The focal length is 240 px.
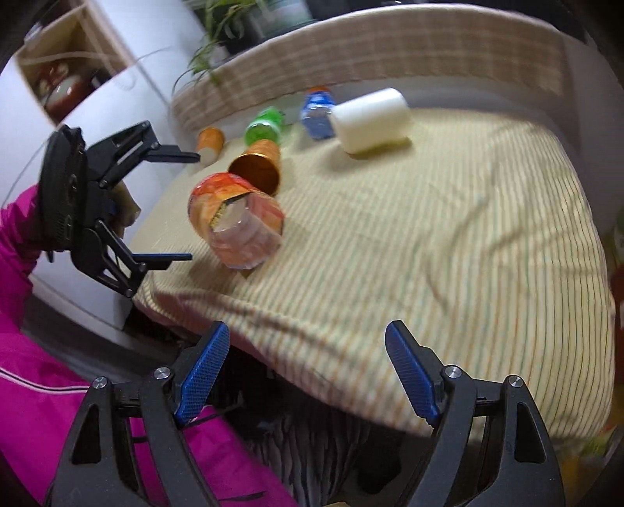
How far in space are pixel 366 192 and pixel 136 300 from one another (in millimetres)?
424

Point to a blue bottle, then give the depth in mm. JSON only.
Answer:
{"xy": [318, 111], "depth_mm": 318}

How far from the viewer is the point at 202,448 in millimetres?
200

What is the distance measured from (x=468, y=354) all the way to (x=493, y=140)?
0.267 m

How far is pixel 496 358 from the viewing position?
116mm

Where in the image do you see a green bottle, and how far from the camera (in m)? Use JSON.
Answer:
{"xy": [265, 125], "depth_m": 0.361}

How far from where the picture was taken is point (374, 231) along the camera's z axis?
0.222 meters

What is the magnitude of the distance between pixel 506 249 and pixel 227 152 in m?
0.561

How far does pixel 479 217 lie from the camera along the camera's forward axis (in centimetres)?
17.7

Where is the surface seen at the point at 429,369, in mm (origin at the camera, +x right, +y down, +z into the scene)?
(45, 40, 73)

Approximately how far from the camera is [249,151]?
290 mm

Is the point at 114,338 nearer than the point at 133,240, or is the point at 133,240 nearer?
the point at 133,240

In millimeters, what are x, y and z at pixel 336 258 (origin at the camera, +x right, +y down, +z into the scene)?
(27, -1, 221)

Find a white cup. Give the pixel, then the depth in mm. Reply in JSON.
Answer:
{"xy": [371, 117], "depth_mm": 249}

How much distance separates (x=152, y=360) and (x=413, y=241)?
84.8cm

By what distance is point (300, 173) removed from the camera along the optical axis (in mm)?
325

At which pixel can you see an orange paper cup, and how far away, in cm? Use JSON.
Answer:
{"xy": [257, 168], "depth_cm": 31.8}

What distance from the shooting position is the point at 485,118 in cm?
24.0

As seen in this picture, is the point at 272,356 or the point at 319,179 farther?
the point at 319,179

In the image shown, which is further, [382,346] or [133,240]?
[133,240]

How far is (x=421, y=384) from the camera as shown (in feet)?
0.234
